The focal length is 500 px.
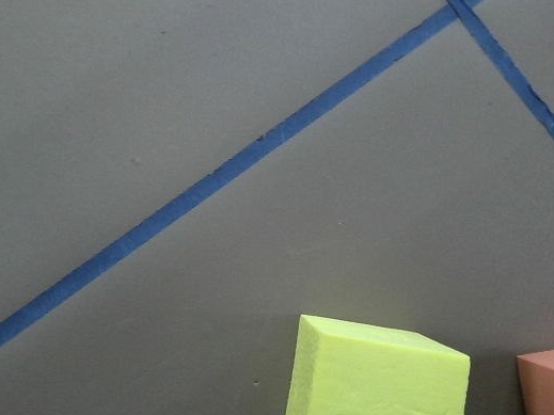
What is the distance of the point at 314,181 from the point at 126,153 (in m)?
0.10

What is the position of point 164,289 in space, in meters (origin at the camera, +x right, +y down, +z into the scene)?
(-0.057, 0.042, 0.251)

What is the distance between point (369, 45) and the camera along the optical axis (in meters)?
0.27

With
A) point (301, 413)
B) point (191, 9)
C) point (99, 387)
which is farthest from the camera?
point (191, 9)

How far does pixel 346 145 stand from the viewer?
26.6 centimetres

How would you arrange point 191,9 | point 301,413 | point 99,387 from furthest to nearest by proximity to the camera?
point 191,9 → point 99,387 → point 301,413

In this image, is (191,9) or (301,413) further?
(191,9)

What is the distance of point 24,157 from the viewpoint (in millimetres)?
251

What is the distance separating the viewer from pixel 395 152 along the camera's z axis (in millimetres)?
268

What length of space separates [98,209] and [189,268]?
0.06 metres

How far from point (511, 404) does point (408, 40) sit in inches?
7.92

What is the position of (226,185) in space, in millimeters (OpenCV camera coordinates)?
(-26, -12, 259)

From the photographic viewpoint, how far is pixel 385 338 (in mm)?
211

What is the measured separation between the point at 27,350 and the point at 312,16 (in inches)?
8.98

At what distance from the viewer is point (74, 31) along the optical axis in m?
0.26

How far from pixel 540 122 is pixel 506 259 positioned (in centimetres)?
7.8

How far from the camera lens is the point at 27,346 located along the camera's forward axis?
0.795ft

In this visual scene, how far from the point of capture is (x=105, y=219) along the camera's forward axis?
252 mm

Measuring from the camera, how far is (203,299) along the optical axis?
25.2cm

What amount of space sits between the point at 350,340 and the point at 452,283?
91mm

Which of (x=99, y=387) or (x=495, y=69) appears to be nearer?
(x=99, y=387)

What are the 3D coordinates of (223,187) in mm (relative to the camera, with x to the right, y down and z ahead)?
(-28, -11, 259)

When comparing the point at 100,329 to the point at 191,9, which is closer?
the point at 100,329
